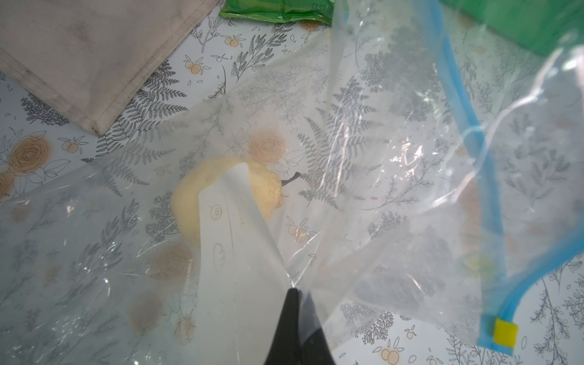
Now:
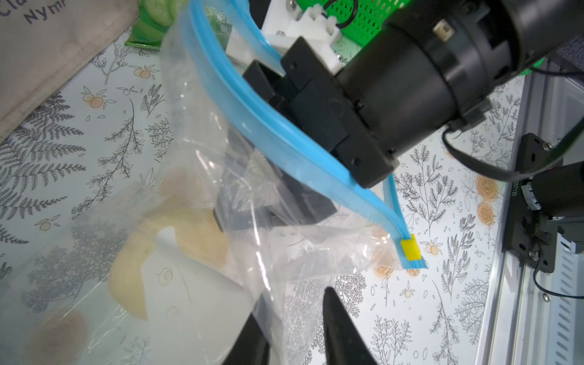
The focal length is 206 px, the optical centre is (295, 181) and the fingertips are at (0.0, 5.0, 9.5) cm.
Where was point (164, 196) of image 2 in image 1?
[251, 154]
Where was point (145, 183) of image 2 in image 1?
[237, 141]
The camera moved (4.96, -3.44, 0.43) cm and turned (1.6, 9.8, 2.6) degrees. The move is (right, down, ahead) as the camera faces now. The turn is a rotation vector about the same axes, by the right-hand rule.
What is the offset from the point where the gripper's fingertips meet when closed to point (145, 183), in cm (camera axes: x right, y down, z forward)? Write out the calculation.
Match in image 1: (237, 141)
Lens distortion: small
With the camera's turn undone = (237, 141) rotated by (-1.6, -9.8, -2.6) degrees = (195, 148)
Parallax in x = 195 - 145 = 50 px
Pixels from centre = 195 - 295 = -100 px
Depth = (focal length · move right - pixels from centre · move ahead) / parallax = (206 · 4.96 - (-100) · 0.43) / 50 = (1021.76 - (-43)) / 50 = 1064.76 / 50 = 21.3 cm
Right of the camera = (x - centre x) · depth / focal length = (145 - 295) · 21.3 / 206 = -15.5 cm
Down from the camera = (y - centre y) · depth / focal length = (183 - 181) · 21.3 / 206 = 0.2 cm
From the fingertips = (right, down, depth) - fingertips = (-15.5, 0.2, 21.3) - (0.0, 5.0, 9.5) = (-15.5, -4.8, 11.8) cm
Would closing now pinch that exact spot? no
